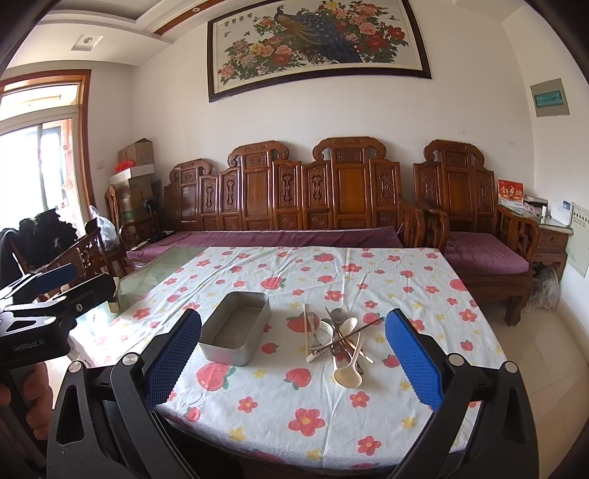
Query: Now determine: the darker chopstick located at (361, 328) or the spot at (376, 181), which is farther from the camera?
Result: the spot at (376, 181)
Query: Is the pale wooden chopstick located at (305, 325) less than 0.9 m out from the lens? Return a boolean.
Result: true
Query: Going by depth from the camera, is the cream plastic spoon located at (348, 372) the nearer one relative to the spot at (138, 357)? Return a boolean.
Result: false
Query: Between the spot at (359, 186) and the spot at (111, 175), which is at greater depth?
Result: the spot at (111, 175)
